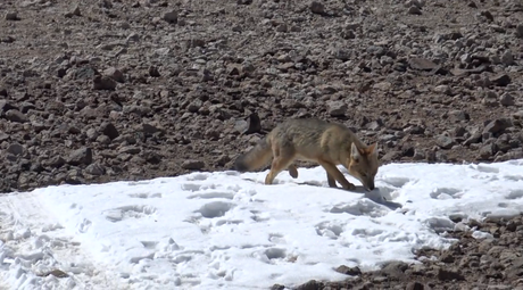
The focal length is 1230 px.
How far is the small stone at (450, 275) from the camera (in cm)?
992.2
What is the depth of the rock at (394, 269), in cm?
1002.3
